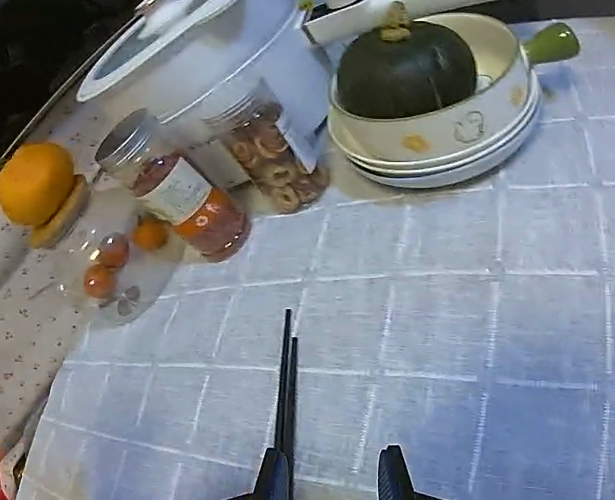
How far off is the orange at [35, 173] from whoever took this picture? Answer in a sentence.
The camera depth at the orange at [35, 173] is 357 mm.
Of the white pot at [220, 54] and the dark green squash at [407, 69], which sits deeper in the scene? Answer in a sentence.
In terms of distance to the camera, between the white pot at [220, 54] and the dark green squash at [407, 69] the larger belongs to the white pot.
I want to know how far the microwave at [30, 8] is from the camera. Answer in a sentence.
The distance between the camera and the microwave at [30, 8] comes out to 445 mm.
